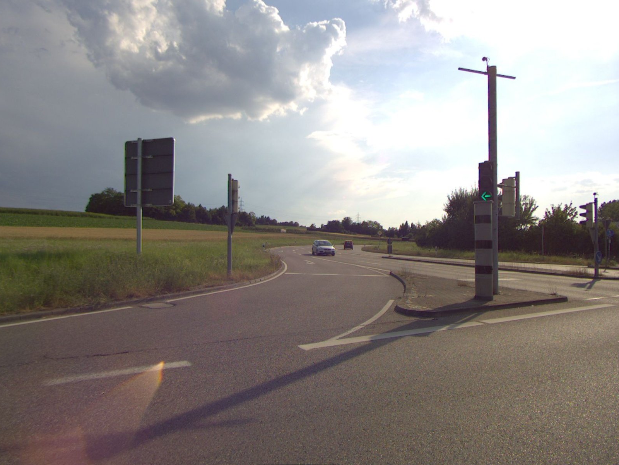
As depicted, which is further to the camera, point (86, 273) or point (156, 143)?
point (156, 143)

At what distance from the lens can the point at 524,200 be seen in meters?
47.9

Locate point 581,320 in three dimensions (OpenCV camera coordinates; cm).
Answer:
(519, 161, 737)

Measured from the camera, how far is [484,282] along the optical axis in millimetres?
9487

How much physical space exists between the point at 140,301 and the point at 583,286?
1381cm

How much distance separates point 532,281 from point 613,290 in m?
2.69

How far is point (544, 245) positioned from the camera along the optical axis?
4185cm

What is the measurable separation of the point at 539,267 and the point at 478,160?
1241cm

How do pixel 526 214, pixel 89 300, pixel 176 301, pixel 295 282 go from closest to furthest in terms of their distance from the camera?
pixel 89 300
pixel 176 301
pixel 295 282
pixel 526 214

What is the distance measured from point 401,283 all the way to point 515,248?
3846cm

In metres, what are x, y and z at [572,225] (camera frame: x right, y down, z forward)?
(27.67, -0.72, 40.77)

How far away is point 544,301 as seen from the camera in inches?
379

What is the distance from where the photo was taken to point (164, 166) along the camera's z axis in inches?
568

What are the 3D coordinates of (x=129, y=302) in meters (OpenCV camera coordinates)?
(-3.98, 1.49, 8.30)

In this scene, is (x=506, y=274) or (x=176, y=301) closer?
(x=176, y=301)

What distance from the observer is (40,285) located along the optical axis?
287 inches

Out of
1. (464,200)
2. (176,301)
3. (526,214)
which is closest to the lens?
(176,301)

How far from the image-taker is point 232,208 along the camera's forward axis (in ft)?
44.6

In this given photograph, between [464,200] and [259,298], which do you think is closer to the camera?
[259,298]

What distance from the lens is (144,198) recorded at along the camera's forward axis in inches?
578

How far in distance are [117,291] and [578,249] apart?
148 feet

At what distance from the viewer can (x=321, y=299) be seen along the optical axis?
8.84m

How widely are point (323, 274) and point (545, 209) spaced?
3906cm
